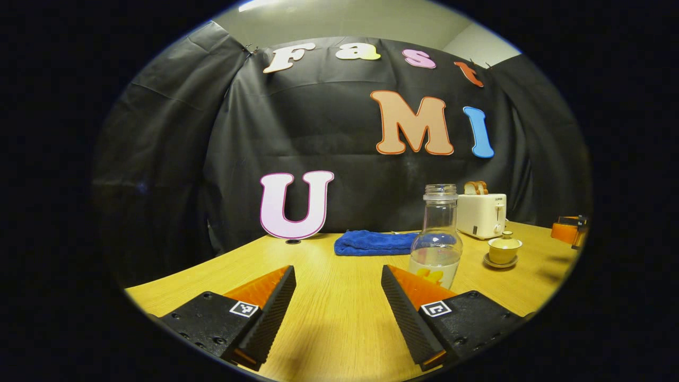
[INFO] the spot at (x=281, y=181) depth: 66.0 cm
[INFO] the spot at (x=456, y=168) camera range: 62.2 cm
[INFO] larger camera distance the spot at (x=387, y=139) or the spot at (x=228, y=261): the spot at (x=387, y=139)
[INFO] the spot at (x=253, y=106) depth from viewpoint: 62.4 cm
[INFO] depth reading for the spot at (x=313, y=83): 62.5 cm
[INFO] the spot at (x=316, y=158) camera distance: 67.0 cm
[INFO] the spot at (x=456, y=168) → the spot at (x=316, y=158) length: 62.3 cm
